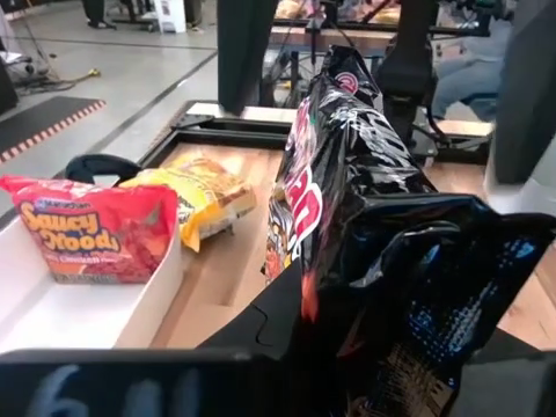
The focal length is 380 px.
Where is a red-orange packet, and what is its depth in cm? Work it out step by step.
Location: (100, 227)
Edges: (28, 229), (172, 238)
Size in pixels = sqrt((172 - 28)^2 + (238 - 229)^2) = 144 px
Real size ≈ 12.4 cm
Depth = focal length * real size / size in pixels = 380 * 12.4 / 144 = 32.7 cm
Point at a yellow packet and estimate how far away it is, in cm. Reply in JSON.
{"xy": [216, 195], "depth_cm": 41.7}
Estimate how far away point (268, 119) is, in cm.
71.4
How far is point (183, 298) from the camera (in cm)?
36.8
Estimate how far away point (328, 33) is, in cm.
157.7
